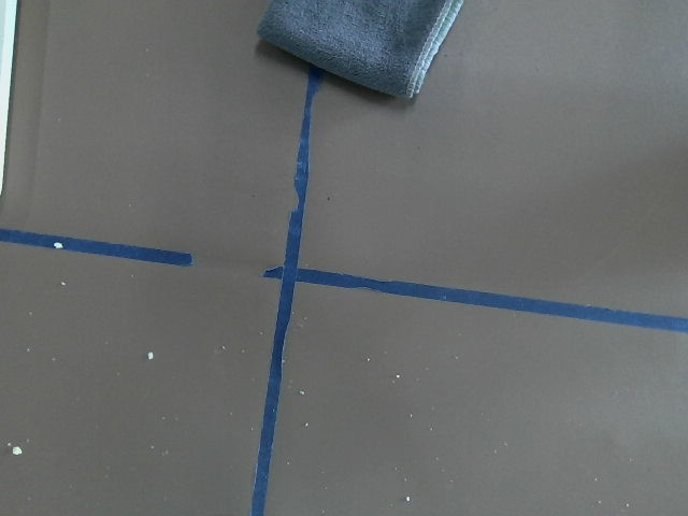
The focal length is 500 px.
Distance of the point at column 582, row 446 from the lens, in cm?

35.6 centimetres.

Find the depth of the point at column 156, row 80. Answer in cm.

36.1 centimetres.

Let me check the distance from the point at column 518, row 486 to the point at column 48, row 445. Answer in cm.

35.0 centimetres.

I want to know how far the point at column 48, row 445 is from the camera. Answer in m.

0.373 metres.

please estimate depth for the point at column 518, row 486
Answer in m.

0.359 metres.

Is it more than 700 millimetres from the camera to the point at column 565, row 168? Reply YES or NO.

NO.

